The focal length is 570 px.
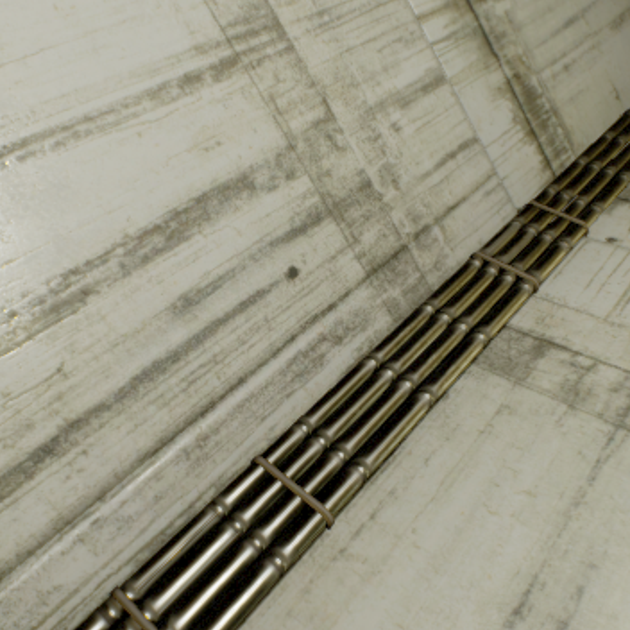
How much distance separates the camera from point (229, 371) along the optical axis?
1963 millimetres

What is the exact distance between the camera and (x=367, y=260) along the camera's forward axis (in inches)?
94.4

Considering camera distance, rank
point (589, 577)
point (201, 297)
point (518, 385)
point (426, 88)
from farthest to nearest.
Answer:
point (426, 88)
point (518, 385)
point (201, 297)
point (589, 577)

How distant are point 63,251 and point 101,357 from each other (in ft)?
1.10

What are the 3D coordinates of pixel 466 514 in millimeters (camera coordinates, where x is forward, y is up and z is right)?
(1747, -620, 467)

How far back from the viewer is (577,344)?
2.27 m

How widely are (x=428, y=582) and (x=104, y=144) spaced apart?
1.66 m

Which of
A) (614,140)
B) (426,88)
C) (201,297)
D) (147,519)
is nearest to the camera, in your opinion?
(147,519)

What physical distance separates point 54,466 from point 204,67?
1.47 m

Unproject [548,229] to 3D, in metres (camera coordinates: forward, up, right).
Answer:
(2.81, 0.41, 1.14)

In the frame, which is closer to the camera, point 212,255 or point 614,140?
point 212,255

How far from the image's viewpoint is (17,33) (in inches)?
69.8

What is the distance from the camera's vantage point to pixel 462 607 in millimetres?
1529

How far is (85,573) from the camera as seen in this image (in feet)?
5.25

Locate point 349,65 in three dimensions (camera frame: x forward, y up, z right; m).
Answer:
(2.54, 1.08, 0.15)

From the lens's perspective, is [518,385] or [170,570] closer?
[170,570]

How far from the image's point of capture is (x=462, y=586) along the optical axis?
5.17 ft

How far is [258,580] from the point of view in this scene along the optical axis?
5.22 feet

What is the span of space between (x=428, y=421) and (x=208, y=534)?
85cm

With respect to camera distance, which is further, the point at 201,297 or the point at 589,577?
the point at 201,297

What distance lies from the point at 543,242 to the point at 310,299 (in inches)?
49.4

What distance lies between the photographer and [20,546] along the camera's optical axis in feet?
5.01

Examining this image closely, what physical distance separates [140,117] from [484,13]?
85.4 inches
